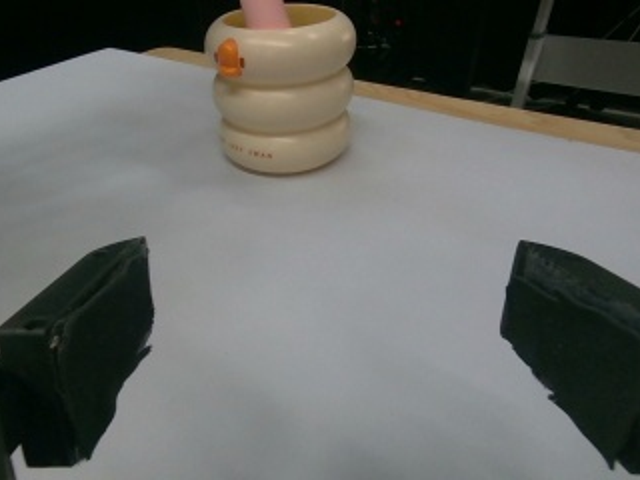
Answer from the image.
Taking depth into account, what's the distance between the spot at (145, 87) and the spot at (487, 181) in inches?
14.9

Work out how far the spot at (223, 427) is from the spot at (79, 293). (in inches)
4.7

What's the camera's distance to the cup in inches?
11.0

